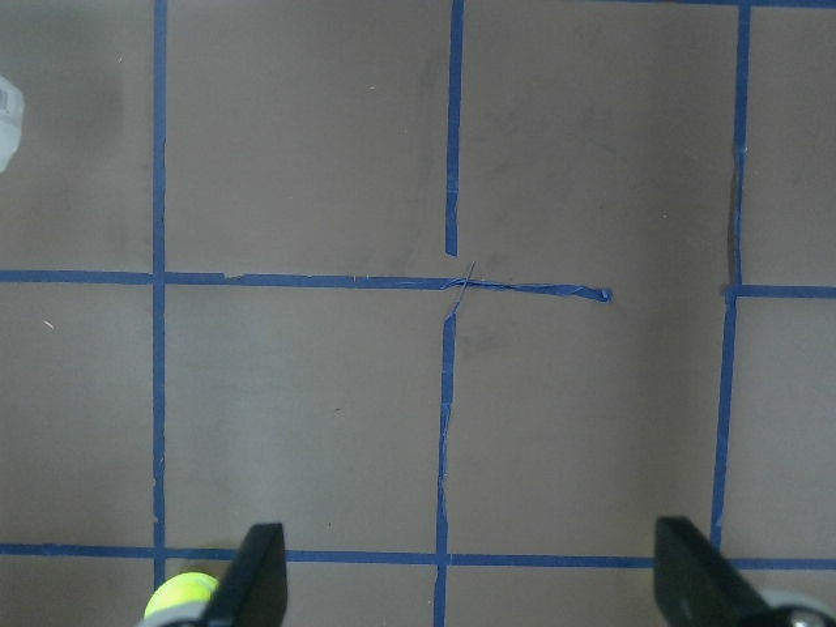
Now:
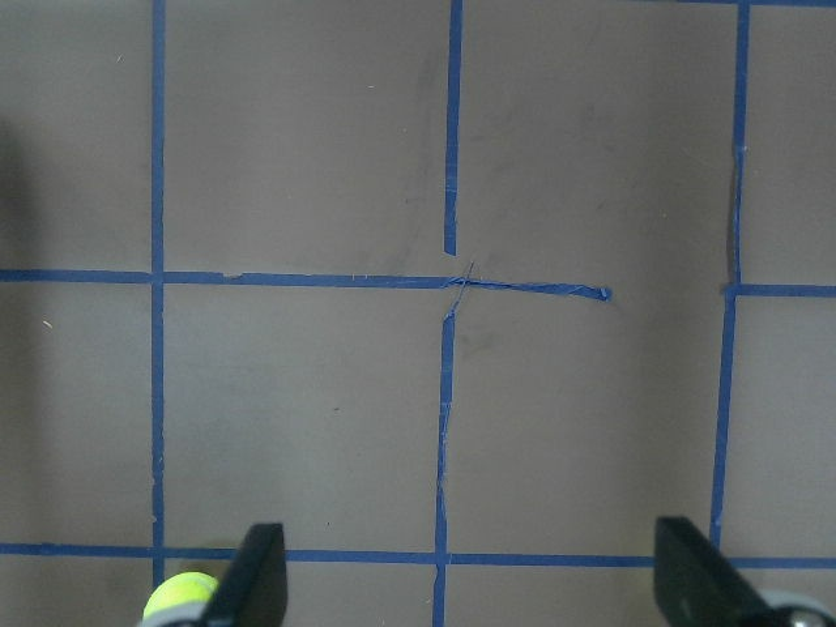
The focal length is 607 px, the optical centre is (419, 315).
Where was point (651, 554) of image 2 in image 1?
[651, 555]
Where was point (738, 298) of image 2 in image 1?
[739, 299]
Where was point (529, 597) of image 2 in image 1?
[530, 598]
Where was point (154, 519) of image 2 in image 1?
[155, 520]
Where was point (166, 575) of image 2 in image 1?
[167, 575]
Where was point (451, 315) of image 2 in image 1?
[452, 316]
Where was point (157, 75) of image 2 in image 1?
[158, 76]
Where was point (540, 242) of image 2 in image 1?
[541, 243]
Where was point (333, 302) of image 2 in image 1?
[334, 303]
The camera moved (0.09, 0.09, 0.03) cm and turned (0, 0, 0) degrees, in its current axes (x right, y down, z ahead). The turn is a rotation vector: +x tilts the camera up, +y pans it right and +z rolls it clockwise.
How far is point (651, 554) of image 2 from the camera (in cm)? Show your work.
Same point in image 1: (651, 555)
Lens distortion: small
Corrected for the turn = (651, 555) rotated by (0, 0, 0) degrees = (651, 555)
Shift in y = 555 − 554 = 1 px, too small to triangulate
Estimated depth ≈ 52.6 cm
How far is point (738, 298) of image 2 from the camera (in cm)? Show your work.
Same point in image 1: (739, 299)
Lens distortion: small
Corrected for the turn = (739, 299) rotated by (0, 0, 0) degrees = (739, 299)
Shift in x = 739 − 738 = 1 px, too small to triangulate
Estimated depth ≈ 50.9 cm
